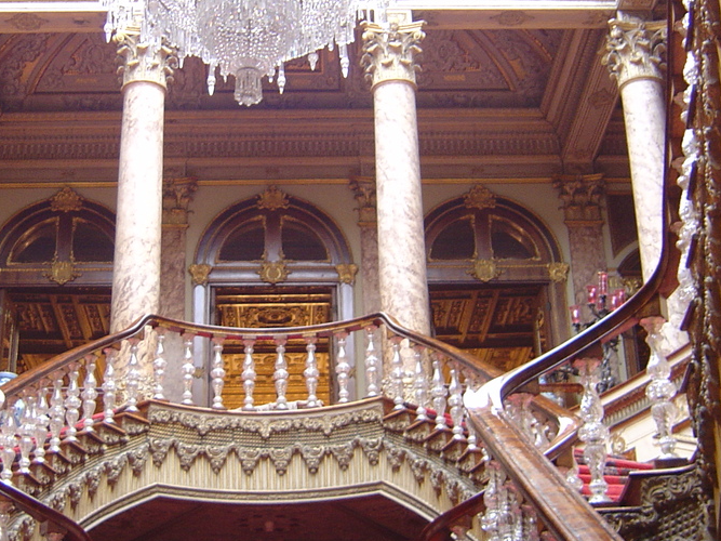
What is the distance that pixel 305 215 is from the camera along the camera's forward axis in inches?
555

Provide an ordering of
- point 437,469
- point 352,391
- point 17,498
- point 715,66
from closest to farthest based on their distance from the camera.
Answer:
1. point 715,66
2. point 17,498
3. point 437,469
4. point 352,391

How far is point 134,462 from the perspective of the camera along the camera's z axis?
7.68 m

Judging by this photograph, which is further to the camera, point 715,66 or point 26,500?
point 26,500

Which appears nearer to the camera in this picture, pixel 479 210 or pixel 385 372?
pixel 385 372

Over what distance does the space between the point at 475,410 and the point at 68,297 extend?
10.3 metres

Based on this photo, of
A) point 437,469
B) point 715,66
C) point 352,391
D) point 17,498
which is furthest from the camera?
point 352,391

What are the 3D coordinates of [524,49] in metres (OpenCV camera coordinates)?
(1.90, -2.56, 13.79)

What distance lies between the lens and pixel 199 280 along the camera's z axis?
44.4 feet

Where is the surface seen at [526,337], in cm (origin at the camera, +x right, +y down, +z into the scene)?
(210, 84, 1527)

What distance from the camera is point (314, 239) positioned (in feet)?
46.2

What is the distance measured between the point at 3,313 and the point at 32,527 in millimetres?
7460

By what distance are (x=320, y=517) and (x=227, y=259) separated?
603cm

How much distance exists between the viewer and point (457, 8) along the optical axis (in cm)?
1119

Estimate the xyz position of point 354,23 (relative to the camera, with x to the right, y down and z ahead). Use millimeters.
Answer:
(-41, -1574, 7496)

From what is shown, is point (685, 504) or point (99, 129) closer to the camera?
point (685, 504)

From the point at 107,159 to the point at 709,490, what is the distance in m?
10.7

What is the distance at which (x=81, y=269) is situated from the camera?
13713mm

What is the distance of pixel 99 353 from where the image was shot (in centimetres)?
807

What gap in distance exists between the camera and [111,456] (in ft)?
24.8

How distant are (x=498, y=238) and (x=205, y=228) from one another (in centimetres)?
352

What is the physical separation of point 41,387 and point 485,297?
26.4ft

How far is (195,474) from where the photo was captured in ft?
25.8
